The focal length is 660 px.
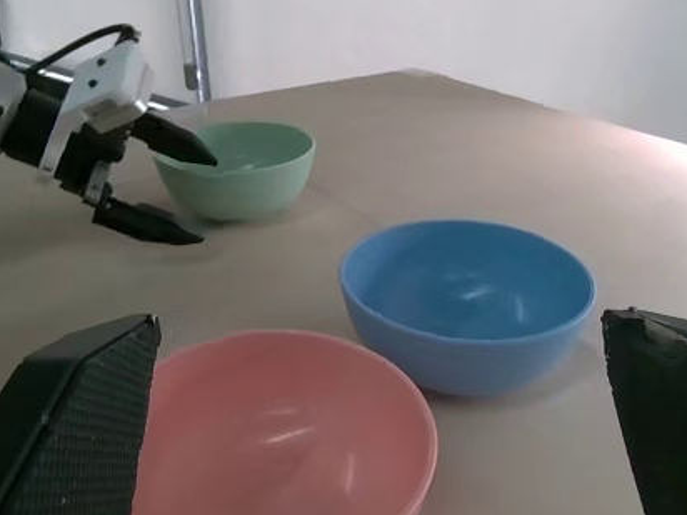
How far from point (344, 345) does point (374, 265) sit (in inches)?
3.62

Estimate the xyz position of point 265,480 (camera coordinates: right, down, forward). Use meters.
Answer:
(-0.033, 0.096, 0.277)

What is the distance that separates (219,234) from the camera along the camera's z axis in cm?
49.4

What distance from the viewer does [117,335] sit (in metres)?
0.09

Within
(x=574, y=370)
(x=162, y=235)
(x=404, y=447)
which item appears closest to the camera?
(x=404, y=447)

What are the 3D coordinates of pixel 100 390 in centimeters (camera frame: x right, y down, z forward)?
(-2.9, 1.6, 7.7)

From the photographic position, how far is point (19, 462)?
0.06 m

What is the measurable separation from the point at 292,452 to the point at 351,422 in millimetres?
29

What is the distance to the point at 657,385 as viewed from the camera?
8.5 cm

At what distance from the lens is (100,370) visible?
0.253 feet

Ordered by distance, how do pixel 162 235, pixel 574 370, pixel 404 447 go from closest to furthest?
pixel 404 447 < pixel 574 370 < pixel 162 235

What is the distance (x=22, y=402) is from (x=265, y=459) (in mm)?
229

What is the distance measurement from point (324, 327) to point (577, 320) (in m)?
0.15

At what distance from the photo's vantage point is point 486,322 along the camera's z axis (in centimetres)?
38.7

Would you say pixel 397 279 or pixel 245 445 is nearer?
pixel 245 445

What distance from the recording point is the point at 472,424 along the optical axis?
0.31 m

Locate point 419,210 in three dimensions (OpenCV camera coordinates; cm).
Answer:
(6.2, -3.8, 53.8)

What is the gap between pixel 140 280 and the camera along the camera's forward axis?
0.43 m

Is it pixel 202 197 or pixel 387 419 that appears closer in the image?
pixel 387 419

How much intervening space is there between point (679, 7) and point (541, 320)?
2.260ft

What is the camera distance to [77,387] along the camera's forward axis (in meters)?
0.07

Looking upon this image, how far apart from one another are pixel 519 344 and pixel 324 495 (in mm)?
107
